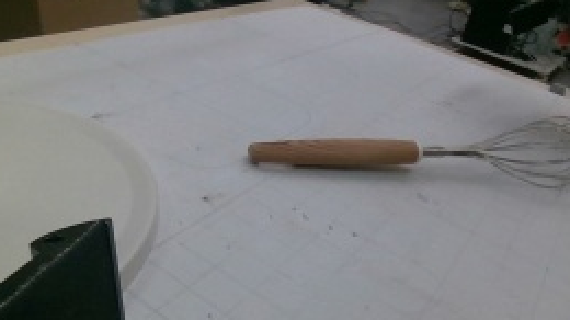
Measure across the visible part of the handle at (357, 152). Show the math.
Physical size ≈ 12.4 cm
Edges: (248, 152), (419, 152)
Apparent size = 419 - 248 = 171 px
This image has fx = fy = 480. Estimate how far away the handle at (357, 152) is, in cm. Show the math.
Depth = focal length · physical size / apparent size = 480 · 12.4 / 171 = 34.8 cm
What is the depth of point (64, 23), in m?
1.611
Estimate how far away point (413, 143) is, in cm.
35.0
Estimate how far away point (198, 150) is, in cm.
33.5
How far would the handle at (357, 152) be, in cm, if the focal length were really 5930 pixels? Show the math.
Depth = focal length · physical size / apparent size = 5930 · 12.4 / 171 = 430.0 cm
